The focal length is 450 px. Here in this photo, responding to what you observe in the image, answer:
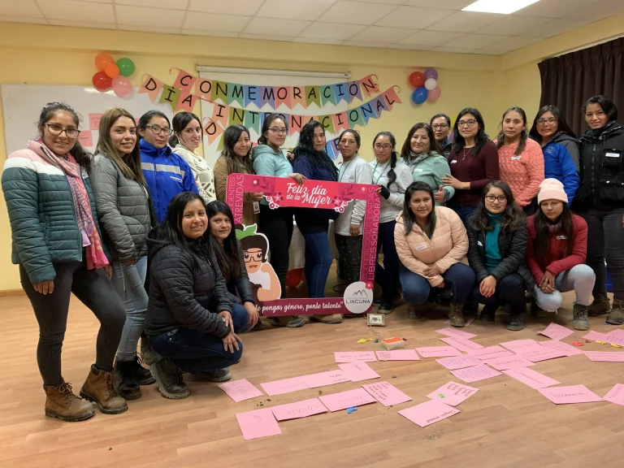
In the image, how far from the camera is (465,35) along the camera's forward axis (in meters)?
5.06

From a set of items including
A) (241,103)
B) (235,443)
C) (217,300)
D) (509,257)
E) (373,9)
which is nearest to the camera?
(235,443)

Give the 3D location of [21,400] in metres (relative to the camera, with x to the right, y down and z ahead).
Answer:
(-1.45, 0.83, 2.24)

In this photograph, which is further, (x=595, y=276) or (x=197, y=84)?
(x=197, y=84)

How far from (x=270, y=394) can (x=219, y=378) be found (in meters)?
0.33

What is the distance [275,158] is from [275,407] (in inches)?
68.0

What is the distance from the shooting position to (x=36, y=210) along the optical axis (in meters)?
1.75

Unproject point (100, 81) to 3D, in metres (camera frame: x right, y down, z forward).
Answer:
(-2.12, -1.52, 4.50)

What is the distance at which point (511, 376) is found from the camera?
236cm

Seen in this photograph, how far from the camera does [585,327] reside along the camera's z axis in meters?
3.03

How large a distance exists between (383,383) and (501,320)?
141cm

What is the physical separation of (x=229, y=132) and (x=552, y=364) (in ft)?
7.92

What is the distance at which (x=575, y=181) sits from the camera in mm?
3221

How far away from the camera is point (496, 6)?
167 inches

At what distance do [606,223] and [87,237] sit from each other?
329 centimetres

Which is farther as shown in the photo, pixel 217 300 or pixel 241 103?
pixel 241 103

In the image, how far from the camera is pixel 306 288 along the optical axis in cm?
354

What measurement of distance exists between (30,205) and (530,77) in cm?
582

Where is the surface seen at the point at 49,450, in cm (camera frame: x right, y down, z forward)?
(-105, 87, 180)

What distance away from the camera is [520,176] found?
3326 millimetres

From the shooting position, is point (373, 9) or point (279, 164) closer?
point (279, 164)

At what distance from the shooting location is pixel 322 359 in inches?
104

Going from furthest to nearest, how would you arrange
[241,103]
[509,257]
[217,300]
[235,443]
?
[241,103] > [509,257] > [217,300] > [235,443]
